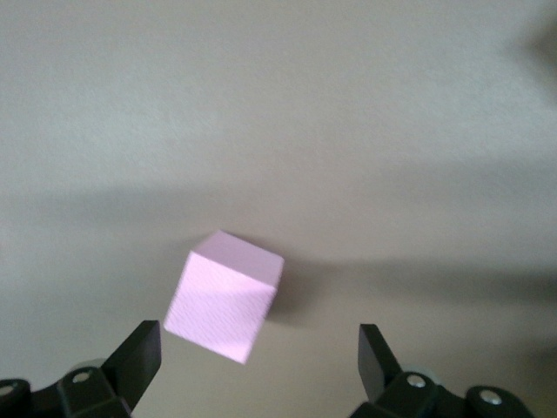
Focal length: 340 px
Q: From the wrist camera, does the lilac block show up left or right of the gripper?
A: left
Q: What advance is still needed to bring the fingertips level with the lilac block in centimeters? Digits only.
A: 5.4
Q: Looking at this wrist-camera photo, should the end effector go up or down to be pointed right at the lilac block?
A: up
